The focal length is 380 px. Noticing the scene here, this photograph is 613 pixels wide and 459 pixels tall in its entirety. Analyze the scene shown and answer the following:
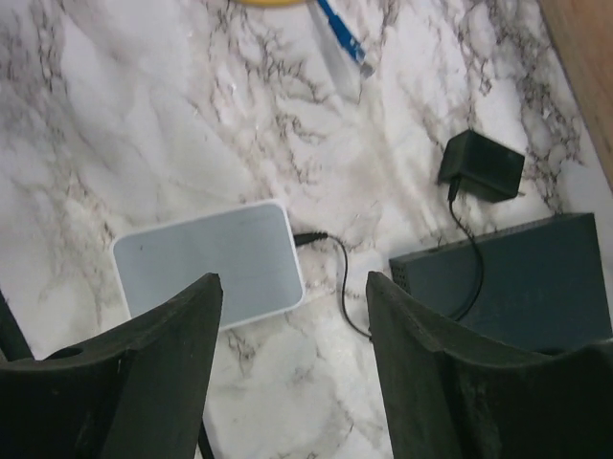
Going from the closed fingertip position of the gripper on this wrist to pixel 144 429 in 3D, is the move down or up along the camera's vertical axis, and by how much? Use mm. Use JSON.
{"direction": "down", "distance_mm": 22}

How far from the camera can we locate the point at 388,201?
0.268m

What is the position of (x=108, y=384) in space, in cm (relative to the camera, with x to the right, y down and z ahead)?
(-3.5, 2.7, 6.5)

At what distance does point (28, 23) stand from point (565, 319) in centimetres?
40.2

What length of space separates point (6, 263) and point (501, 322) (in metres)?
0.317

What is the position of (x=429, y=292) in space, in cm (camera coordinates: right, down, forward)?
(8.0, 4.0, 24.9)

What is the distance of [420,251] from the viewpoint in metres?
0.274

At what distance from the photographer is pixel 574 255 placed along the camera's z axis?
0.898 ft

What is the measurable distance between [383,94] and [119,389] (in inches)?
9.86

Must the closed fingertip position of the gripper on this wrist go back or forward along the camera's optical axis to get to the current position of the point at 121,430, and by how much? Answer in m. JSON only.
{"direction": "back", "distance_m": 0.080}

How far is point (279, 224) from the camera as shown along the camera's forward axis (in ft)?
0.751

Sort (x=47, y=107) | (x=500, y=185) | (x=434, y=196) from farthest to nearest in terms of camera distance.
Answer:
(x=434, y=196)
(x=500, y=185)
(x=47, y=107)

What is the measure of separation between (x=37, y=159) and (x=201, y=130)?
96mm

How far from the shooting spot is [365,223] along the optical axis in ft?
0.869

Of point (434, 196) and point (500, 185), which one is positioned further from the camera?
point (434, 196)

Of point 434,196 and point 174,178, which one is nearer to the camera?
point 174,178

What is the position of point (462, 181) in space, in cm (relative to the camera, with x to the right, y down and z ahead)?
(10.6, -3.5, 26.1)

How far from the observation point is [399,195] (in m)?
0.270

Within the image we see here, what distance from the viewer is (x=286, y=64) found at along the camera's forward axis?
0.250 metres

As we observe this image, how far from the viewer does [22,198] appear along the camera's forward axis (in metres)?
0.218

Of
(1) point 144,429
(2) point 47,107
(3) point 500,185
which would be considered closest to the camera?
(1) point 144,429

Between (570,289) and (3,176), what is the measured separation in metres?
0.381

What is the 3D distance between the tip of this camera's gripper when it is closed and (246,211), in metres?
0.087

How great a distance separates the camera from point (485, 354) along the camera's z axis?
0.225 ft

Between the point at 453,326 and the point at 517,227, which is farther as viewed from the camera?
the point at 517,227

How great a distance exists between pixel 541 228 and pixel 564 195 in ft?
0.197

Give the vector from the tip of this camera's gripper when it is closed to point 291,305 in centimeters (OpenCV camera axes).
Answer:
(-0.5, 2.6, 8.3)
